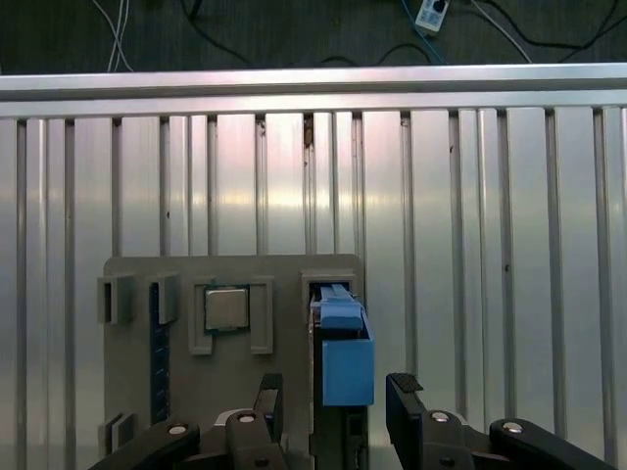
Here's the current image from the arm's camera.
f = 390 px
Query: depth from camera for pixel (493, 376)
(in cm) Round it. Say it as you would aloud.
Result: thirty-one centimetres
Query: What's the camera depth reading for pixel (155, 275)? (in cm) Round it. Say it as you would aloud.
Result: thirty-one centimetres
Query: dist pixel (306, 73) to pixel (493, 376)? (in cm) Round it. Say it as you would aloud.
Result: twenty-nine centimetres
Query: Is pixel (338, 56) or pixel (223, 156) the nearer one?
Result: pixel (223, 156)
